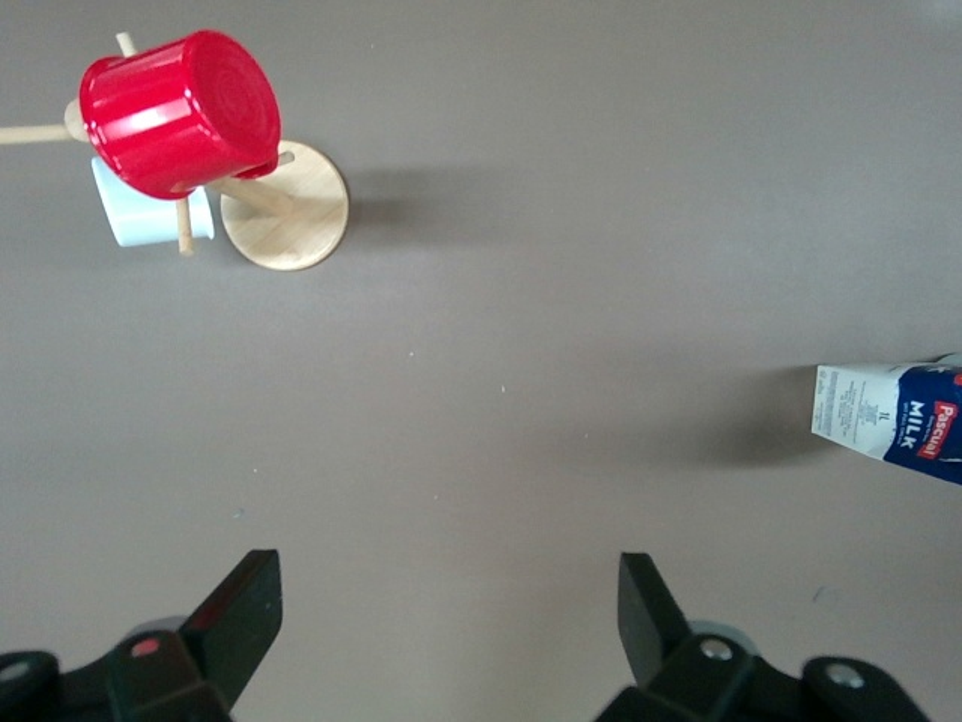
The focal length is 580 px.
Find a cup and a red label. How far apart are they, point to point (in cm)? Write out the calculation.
Cup: at (182, 113), depth ~ 27.7 cm
Red label: at (929, 452), depth ~ 45.1 cm
Offset in the image plane ~ 52.6 cm
Depth offset = 45.1 - 27.7 = 17.4 cm
Straight-line distance = sqrt(offset in the image plane**2 + depth offset**2) = sqrt(52.6**2 + 17.4**2) = 55.4 cm
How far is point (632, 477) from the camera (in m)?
0.608
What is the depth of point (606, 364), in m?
0.594
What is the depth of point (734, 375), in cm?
59.4
